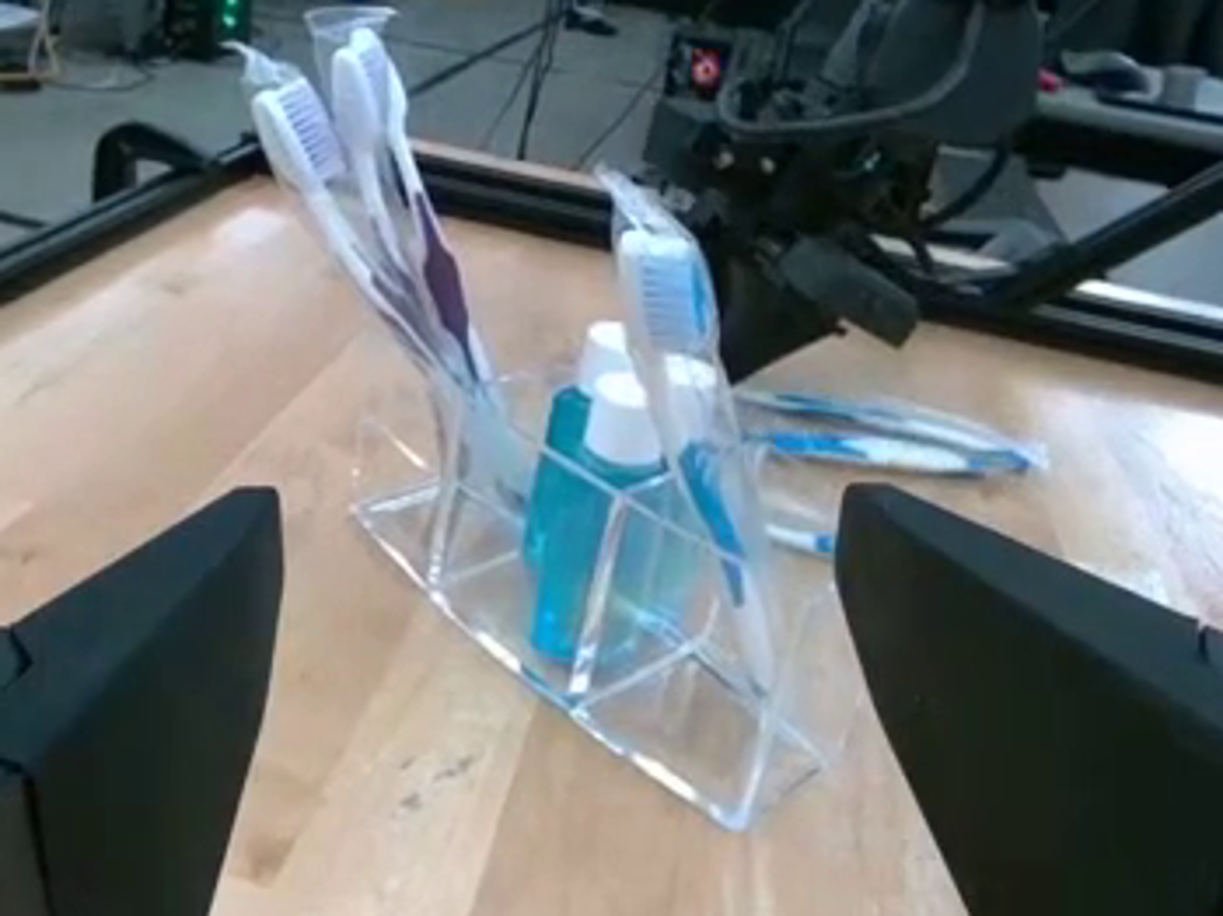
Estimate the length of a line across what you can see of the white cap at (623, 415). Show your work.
Real size: about 2.8 cm
Edge pixels: (623, 372), (623, 466)
Apparent size = 466 - 372 = 94 px
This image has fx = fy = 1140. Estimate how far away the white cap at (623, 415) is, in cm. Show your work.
Distance from the camera = focal length * real size / apparent size = 1140 * 2.8 / 94 = 34.0 cm
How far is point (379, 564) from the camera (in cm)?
39.4
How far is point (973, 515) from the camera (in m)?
0.47
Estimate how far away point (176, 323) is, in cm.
54.0
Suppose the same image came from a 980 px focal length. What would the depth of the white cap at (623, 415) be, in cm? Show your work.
Distance from the camera = focal length * real size / apparent size = 980 * 2.8 / 94 = 29.2 cm
